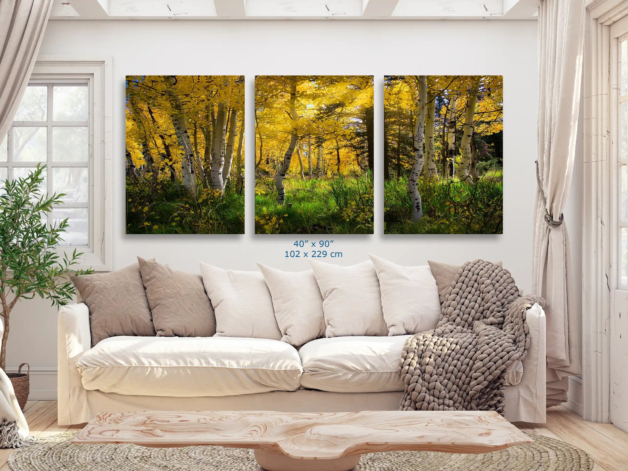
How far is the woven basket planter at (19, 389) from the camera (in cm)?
329.3
